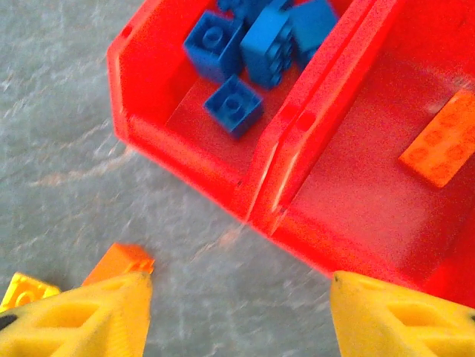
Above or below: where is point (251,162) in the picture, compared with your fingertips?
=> above
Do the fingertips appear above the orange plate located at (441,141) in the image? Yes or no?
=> no
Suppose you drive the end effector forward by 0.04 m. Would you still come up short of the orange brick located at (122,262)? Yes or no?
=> yes
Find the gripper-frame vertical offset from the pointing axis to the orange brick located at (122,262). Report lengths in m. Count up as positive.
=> -0.059
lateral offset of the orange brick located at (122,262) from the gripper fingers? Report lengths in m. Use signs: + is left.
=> 0.077
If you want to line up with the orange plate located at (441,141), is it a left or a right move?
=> right
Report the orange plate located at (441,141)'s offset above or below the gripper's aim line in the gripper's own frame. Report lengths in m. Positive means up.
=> 0.010
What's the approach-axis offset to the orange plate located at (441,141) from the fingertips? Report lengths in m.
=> 0.110
